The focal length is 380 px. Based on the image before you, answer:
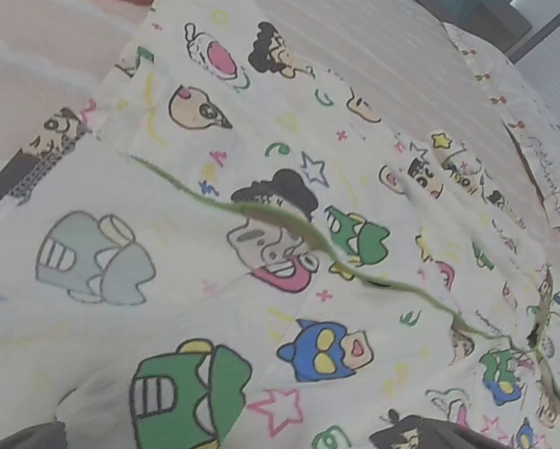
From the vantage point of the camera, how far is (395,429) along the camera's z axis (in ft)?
0.570

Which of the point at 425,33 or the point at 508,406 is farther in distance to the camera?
the point at 425,33

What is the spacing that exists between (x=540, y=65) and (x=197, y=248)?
1528 millimetres

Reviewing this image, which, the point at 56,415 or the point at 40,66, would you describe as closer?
the point at 56,415

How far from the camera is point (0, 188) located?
125 millimetres

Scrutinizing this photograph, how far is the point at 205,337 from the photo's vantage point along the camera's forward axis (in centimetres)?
14.4

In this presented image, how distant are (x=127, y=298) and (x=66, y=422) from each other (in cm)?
5.1

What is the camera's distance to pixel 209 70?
0.241 meters

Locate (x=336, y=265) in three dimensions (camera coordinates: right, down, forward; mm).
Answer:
(32, 23, 210)

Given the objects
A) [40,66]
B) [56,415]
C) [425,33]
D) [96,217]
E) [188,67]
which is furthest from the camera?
[425,33]

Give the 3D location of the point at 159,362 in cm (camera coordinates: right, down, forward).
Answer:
(-4.4, 5.1, 12.8)

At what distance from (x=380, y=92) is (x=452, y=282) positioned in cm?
24.0

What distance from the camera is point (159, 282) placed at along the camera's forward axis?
145 mm

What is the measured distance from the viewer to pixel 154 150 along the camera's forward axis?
179mm

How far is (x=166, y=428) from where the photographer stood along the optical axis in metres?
0.116

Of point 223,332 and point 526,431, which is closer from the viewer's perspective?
point 223,332

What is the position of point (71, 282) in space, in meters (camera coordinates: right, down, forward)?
(-0.076, 0.021, 0.124)

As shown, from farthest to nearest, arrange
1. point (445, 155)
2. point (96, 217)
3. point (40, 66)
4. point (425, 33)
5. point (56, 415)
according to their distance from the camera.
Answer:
point (425, 33) > point (445, 155) > point (40, 66) > point (96, 217) > point (56, 415)

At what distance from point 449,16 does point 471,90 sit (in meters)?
0.891

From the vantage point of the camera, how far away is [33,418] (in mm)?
94

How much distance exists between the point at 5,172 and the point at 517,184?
2.425 feet

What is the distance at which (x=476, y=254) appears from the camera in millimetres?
319

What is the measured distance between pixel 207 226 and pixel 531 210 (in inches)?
25.14
